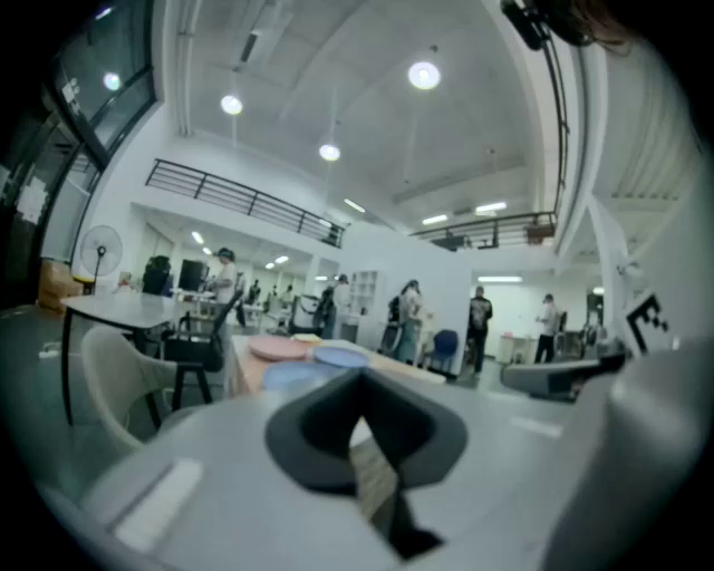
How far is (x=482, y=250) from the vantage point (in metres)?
4.03

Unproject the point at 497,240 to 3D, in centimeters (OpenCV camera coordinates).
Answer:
(375.3, -125.8, 370.7)

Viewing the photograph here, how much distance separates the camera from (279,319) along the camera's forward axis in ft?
11.68

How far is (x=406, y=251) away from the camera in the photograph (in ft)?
11.86

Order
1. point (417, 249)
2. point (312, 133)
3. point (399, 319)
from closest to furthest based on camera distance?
point (399, 319), point (417, 249), point (312, 133)

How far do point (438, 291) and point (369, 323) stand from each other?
160.7 centimetres

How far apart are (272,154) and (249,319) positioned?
494.1 centimetres

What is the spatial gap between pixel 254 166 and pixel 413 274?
530.5cm

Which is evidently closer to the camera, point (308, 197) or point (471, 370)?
point (471, 370)

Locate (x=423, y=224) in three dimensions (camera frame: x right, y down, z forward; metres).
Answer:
(3.437, -3.287, 8.265)

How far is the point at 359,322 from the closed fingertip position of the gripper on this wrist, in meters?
3.43

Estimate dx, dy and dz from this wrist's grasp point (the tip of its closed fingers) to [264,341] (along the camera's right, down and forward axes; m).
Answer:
(-0.408, 0.184, 0.537)

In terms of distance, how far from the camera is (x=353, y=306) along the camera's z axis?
14.109 feet

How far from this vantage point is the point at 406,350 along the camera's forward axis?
233.0cm

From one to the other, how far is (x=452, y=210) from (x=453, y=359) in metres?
7.36

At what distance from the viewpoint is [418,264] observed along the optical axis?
3332mm

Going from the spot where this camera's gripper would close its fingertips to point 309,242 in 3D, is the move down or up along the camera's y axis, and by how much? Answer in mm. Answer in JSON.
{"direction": "up", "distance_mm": 1377}

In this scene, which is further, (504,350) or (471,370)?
(504,350)

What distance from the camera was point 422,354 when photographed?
8.561ft

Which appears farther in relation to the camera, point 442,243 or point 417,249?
point 442,243

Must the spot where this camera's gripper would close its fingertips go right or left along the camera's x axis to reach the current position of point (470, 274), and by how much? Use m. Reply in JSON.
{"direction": "right", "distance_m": 1.929}

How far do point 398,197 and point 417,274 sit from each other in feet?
17.59

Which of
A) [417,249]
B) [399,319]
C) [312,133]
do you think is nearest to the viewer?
[399,319]

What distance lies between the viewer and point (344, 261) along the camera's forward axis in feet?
17.36

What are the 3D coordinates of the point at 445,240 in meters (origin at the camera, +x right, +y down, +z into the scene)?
(2.615, -1.392, 4.609)

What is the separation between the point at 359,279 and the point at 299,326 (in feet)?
6.24

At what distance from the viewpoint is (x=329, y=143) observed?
14.111 feet
